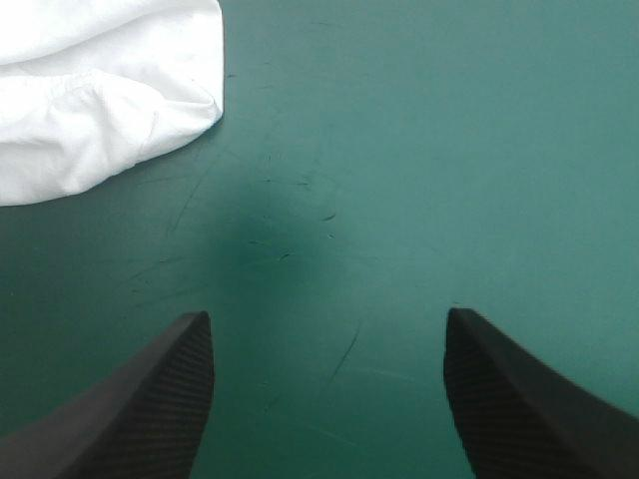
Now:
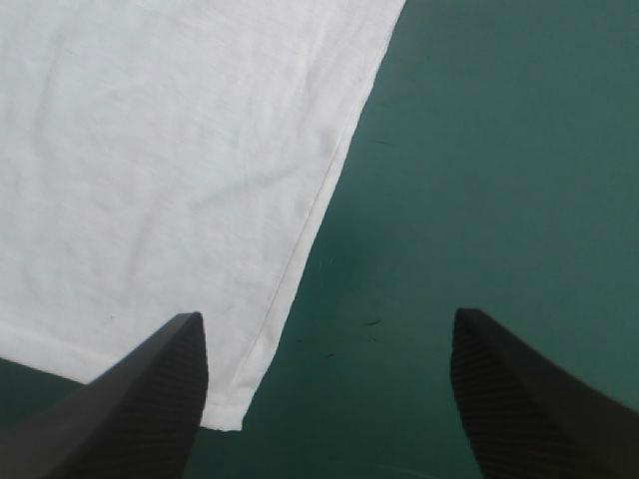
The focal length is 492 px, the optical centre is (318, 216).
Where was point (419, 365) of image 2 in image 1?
[376, 256]
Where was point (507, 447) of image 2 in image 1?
on the gripper
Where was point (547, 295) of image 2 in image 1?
[497, 175]
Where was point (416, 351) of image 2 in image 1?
[372, 242]
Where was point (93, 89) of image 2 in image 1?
out of view
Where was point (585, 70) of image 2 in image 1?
out of view
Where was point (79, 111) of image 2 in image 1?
out of view
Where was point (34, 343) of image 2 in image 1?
out of view
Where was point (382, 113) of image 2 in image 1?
out of view
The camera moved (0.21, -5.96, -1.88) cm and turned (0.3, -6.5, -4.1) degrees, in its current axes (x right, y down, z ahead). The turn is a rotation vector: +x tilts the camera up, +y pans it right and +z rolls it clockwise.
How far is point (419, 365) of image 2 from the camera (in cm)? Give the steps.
Same point in image 1: (376, 256)
Lens distortion: small
With the camera's turn undone = (376, 256) rotated by (-0.3, 6.5, 4.1) degrees = (430, 266)
Disparity in y = 266 - 365 = -99 px
Pixels from centre = 266 - 216 = 50 px
Depth = (focal length * move down - pixels from centre * move ahead) / disparity = (492 * (-5.96) - 50 * (-1.88)) / (-99) = (-2932.32 - (-94)) / (-99) = -2838.32 / (-99) = 28.7 cm
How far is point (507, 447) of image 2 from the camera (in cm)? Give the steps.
Same point in image 1: it moves with the camera, so can't triangulate
Depth ~ 9.1 cm
